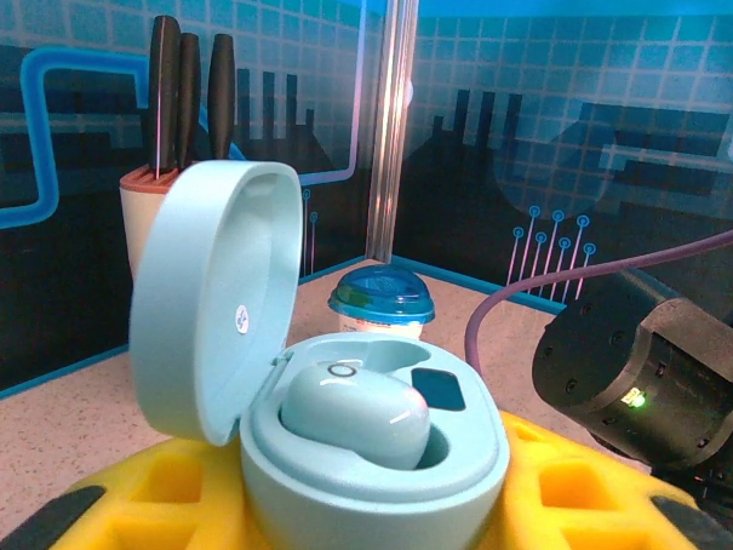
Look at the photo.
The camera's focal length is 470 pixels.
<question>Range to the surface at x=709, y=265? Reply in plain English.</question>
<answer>Roughly 62.4 centimetres from the viewpoint.</answer>
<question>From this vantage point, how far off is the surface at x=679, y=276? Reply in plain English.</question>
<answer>It's 64.7 centimetres away.</answer>
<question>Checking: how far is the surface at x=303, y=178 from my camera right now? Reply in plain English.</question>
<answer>About 71.7 centimetres.</answer>
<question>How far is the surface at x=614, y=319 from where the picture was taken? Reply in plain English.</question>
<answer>19.3 centimetres, roughly.</answer>
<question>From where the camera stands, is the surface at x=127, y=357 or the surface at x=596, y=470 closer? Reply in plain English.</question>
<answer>The surface at x=596, y=470 is the nearer one.</answer>
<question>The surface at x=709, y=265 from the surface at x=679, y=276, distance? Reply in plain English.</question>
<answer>I'd say 3.8 centimetres.</answer>
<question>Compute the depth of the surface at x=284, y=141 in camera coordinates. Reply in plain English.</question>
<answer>Estimated at 66.4 centimetres.</answer>
